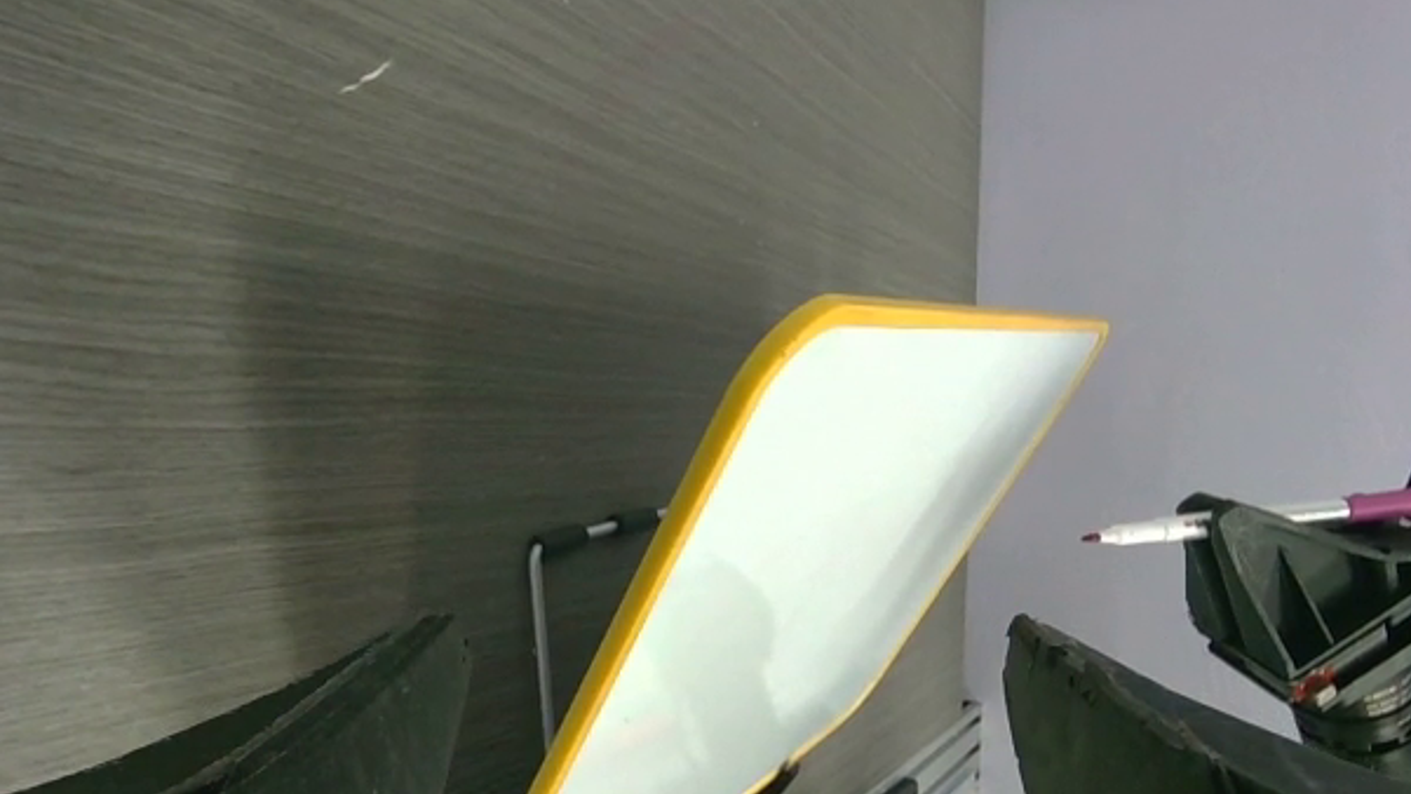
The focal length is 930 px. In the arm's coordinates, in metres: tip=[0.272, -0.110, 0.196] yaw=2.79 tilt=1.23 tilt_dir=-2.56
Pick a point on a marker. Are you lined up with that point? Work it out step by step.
Marker: at (1369, 506)
Going straight down, the gripper lands at: (144, 573)
Offset right in the picture: about 0.367 m
Offset up in the picture: about 0.015 m
Picture right, in the arm's axes = (cos(yaw), sin(yaw)) = (cos(2.79), sin(2.79)) = (-0.939, 0.344)
Picture up, in the arm's axes = (-sin(yaw), cos(yaw)) = (-0.344, -0.939)
Move = offset right * picture right + offset up * picture up = 0.367 * (-0.939, 0.344) + 0.015 * (-0.344, -0.939) = (-0.350, 0.112) m
Target = tip + move = (0.272, -0.110) + (-0.350, 0.112) = (-0.078, 0.002) m
Distance to move = sqrt((-0.350)^2 + 0.112^2) = 0.367 m
Lined up (within 0.02 m)? 0.367 >= 0.02, so no
